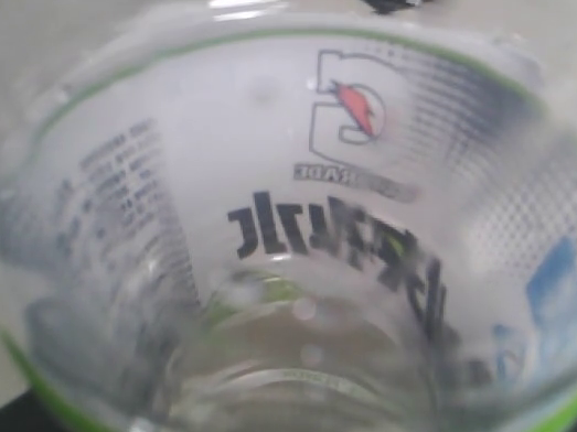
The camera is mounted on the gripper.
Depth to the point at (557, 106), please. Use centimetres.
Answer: 32.9
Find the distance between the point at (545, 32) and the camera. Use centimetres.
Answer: 38.0
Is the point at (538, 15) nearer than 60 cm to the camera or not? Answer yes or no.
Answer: Yes
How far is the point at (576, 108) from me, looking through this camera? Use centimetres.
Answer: 32.8
